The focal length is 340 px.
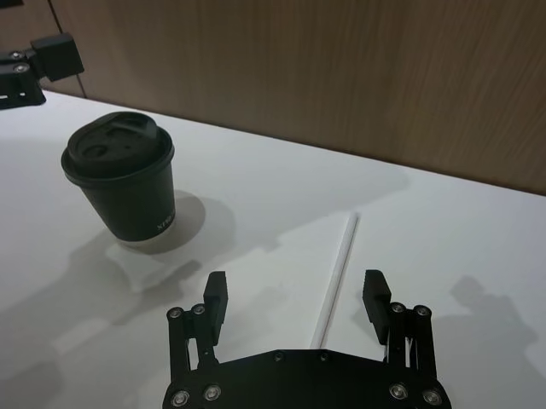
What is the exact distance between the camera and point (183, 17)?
0.41 meters

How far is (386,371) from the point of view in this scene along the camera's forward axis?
106mm

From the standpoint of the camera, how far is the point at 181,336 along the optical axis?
0.14 metres

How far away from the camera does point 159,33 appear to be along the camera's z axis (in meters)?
0.44

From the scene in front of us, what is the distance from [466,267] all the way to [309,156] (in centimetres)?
22.4

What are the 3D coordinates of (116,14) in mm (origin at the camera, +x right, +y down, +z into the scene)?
(-211, -255, 443)

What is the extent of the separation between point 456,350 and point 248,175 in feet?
0.91

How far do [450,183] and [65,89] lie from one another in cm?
62.4

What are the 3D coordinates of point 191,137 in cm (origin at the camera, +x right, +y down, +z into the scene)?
(-11.9, -9.6, 47.9)

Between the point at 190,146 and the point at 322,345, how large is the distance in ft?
1.03

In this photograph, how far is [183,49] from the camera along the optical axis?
442 mm

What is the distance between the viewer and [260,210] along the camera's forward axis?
1.206ft

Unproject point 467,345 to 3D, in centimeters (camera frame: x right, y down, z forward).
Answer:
(15.5, 11.3, 26.6)

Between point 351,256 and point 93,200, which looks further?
point 351,256

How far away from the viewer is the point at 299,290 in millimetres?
298

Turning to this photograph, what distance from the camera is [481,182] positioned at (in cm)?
41.4

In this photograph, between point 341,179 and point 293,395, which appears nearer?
point 293,395

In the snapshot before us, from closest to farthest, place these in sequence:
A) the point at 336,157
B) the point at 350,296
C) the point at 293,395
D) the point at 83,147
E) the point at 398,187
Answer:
the point at 293,395 < the point at 83,147 < the point at 350,296 < the point at 398,187 < the point at 336,157

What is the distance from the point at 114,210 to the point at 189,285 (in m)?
0.09

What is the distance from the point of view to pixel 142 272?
305mm

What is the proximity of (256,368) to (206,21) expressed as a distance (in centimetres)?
41.2

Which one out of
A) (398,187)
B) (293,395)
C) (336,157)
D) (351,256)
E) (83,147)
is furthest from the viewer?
(336,157)

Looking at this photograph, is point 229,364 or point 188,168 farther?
point 188,168
